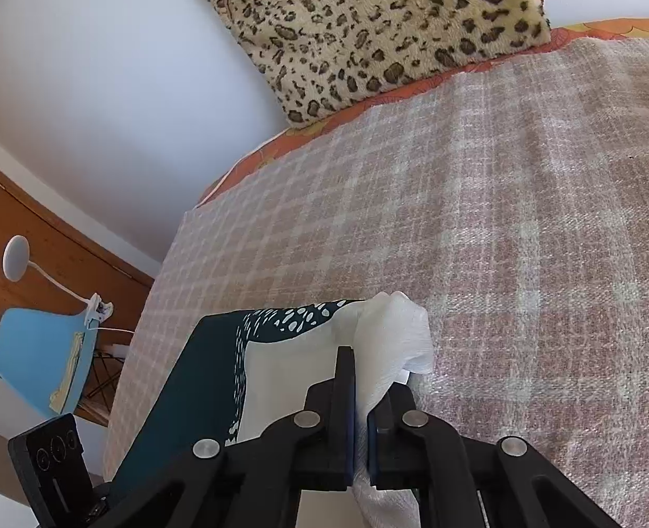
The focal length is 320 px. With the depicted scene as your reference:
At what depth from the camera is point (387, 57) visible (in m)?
0.30

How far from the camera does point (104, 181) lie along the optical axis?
3.346 feet

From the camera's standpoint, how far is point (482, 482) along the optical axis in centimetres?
5.9

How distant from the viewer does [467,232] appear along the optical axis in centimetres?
16.1

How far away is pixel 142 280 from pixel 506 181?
1820 millimetres

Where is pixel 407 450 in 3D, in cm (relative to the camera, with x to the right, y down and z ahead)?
(2.0, 4.7, 7.0)

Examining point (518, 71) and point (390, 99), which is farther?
point (390, 99)

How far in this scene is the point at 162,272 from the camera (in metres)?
0.56

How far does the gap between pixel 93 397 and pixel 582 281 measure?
117.5 centimetres

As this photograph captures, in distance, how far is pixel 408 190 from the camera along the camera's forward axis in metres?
0.21

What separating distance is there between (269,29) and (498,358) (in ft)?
1.43

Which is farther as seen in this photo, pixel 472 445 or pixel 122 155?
pixel 122 155

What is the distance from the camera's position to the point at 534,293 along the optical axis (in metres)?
0.12

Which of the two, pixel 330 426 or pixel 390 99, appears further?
pixel 390 99

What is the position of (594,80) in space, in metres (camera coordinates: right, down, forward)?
(0.184, -0.132, 0.138)

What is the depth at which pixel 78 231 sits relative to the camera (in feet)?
4.49

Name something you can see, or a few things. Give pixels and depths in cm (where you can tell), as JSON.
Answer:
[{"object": "blue chair", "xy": [36, 358]}, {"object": "leopard-print cushion", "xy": [365, 7], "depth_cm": 27.2}]

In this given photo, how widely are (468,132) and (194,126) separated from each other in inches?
25.23
